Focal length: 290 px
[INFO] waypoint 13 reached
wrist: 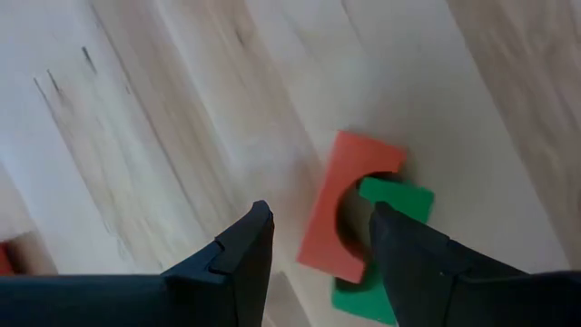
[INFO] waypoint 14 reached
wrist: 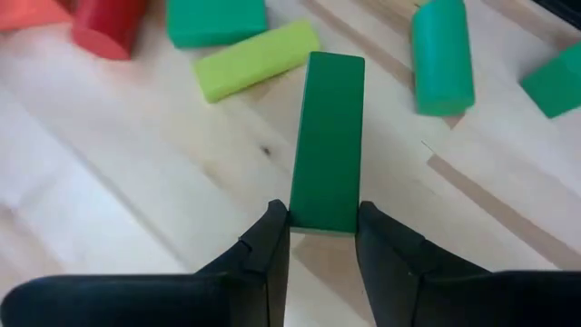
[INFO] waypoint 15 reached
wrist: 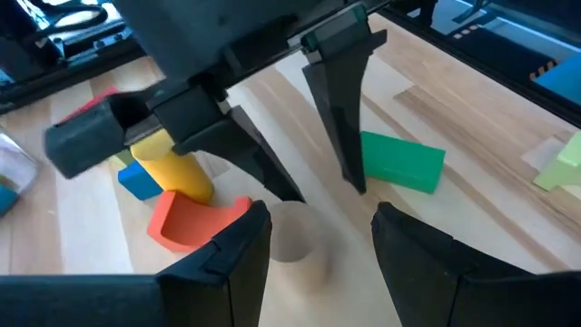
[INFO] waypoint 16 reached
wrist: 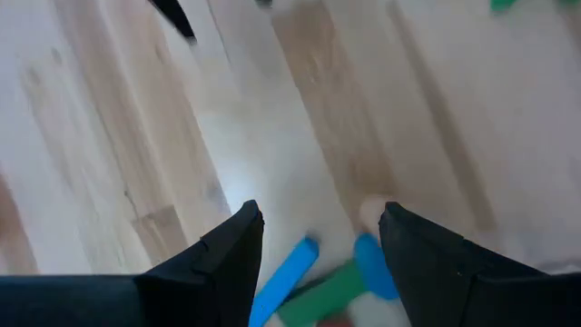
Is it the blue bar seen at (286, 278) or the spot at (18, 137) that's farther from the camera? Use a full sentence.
Of the blue bar seen at (286, 278) and the spot at (18, 137), the one sitting further away is the spot at (18, 137).

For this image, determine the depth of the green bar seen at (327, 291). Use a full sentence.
The z-distance from the camera to the green bar seen at (327, 291) is 22 centimeters.

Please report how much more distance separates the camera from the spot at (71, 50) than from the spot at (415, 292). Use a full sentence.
Behind the spot at (415, 292), at a greater camera distance, sits the spot at (71, 50), by 17 centimeters.

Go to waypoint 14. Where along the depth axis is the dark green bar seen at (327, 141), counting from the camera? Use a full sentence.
The estimated depth of the dark green bar seen at (327, 141) from the camera is 12 centimeters.

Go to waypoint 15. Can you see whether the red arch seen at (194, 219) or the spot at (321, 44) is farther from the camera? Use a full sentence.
When the red arch seen at (194, 219) and the spot at (321, 44) are compared by camera distance, the farther is the red arch seen at (194, 219).

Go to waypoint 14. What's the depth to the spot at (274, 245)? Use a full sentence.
Along the camera's viewing axis, the spot at (274, 245) is 7 centimeters out.

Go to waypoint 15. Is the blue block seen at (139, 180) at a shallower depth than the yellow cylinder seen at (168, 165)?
No

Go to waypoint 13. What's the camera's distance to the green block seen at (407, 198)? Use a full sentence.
From where the picture was taken, the green block seen at (407, 198) is about 12 centimeters away.

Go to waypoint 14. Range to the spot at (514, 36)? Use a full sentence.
Seen from the camera, the spot at (514, 36) lies at a depth of 19 centimeters.

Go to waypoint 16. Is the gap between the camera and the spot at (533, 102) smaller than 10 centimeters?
No

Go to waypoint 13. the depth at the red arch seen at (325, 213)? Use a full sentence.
The range from the camera to the red arch seen at (325, 213) is 13 centimeters.

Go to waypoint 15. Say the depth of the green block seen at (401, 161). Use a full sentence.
The camera is separated from the green block seen at (401, 161) by 20 centimeters.

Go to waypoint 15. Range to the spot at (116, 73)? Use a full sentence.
The estimated depth of the spot at (116, 73) from the camera is 33 centimeters.

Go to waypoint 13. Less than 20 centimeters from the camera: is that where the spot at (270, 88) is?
Yes

